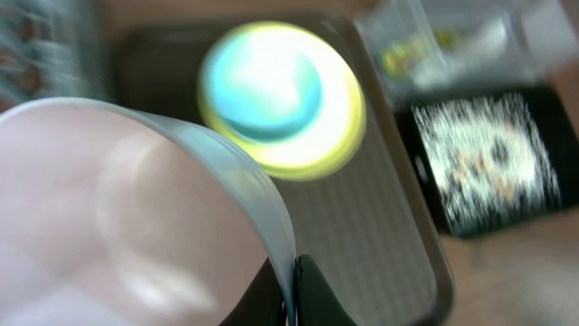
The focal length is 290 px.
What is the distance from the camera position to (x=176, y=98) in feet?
1.049

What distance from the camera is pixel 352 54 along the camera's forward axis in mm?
400

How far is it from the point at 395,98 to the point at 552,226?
300mm

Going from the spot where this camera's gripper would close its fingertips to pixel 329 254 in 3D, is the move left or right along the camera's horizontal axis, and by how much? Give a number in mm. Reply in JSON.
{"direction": "right", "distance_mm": 42}

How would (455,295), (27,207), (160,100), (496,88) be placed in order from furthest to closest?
1. (496,88)
2. (455,295)
3. (160,100)
4. (27,207)

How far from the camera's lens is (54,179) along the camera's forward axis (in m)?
0.094

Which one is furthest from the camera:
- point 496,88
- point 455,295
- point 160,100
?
point 496,88

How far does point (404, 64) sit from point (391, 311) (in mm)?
307

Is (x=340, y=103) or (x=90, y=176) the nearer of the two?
(x=90, y=176)

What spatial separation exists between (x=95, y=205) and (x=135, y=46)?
0.927 feet

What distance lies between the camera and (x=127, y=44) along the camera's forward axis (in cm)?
32.0

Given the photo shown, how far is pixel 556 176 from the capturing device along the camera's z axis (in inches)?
17.37

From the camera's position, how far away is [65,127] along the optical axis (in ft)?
0.287

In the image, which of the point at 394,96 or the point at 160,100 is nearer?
the point at 160,100

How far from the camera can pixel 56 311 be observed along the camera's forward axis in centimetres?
9.9

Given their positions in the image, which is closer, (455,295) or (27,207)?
(27,207)

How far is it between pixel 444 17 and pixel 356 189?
0.285 meters

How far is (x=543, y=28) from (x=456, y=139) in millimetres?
240

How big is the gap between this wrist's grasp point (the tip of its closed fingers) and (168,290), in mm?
49

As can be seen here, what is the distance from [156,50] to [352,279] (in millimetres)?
335

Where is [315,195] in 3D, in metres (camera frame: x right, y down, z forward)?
(0.026, 0.036, 0.335)

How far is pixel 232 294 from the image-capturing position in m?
0.109

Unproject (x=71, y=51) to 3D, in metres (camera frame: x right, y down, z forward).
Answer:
(-0.221, -0.112, 0.291)

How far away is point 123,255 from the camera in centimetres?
10.7

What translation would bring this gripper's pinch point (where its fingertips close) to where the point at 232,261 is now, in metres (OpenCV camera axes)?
(-0.021, 0.002, 0.013)

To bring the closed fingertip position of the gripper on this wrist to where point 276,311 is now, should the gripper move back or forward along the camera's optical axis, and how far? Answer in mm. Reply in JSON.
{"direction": "back", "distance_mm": 35}

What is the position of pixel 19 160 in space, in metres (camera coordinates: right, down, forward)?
(-0.081, -0.001, 0.087)
